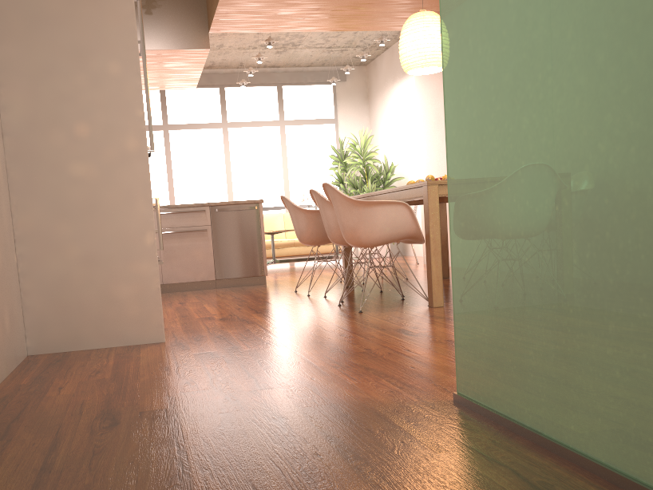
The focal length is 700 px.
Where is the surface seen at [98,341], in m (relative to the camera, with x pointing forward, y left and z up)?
(3.72, 1.23, -0.52)

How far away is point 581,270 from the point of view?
5.05ft

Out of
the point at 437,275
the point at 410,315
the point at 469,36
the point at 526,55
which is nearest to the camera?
the point at 526,55

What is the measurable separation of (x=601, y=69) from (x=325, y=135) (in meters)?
11.6

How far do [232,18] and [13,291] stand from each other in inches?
193

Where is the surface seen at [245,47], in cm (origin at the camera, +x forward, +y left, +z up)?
(1116, 126, 304)

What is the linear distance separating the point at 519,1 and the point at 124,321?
2723 millimetres

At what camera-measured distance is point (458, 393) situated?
7.13 feet

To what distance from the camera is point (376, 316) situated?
4326 millimetres

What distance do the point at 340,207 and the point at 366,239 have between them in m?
0.27

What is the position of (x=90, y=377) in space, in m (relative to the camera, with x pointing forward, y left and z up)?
(2.93, 1.01, -0.56)

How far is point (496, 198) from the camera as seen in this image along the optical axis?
1.88 meters

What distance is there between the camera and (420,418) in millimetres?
2013

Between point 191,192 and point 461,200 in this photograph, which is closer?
point 461,200

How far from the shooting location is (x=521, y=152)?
1.75 metres

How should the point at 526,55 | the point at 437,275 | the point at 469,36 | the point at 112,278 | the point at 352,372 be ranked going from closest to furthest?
the point at 526,55, the point at 469,36, the point at 352,372, the point at 112,278, the point at 437,275

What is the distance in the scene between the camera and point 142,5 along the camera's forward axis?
784 centimetres

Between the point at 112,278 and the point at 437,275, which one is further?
the point at 437,275

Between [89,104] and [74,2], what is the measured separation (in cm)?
51

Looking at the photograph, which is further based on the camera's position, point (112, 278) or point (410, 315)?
point (410, 315)

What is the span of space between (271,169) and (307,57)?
2.00 meters

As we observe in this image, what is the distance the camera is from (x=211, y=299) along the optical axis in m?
6.15

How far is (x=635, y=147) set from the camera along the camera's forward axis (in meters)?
1.36
